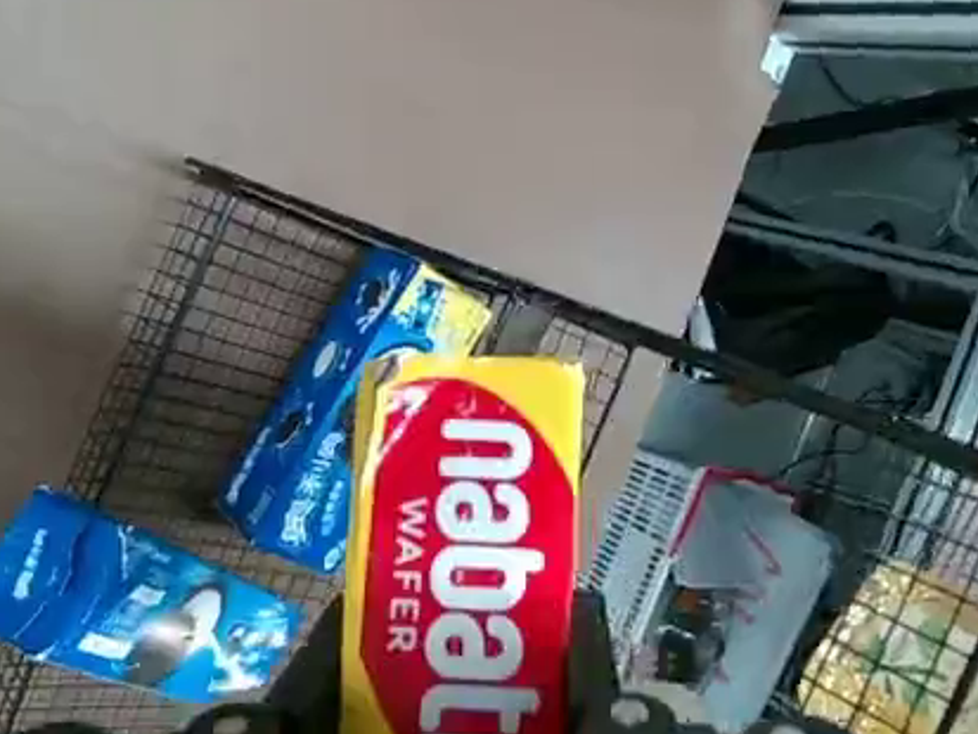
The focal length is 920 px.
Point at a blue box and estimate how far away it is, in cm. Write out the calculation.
Location: (93, 595)
Endpoints: (98, 676), (164, 542)
Size in the image = √((164 − 98)² + (676 − 542)²) = 149 px
Actual size ≈ 5.9 cm
Depth = focal length × actual size ÷ size in the image = 920 × 5.9 ÷ 149 = 36.4 cm
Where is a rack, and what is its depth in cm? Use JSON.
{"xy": [256, 259], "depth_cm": 50.2}
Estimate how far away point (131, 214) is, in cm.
45.6
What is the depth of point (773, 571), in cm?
176.5
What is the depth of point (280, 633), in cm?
45.4
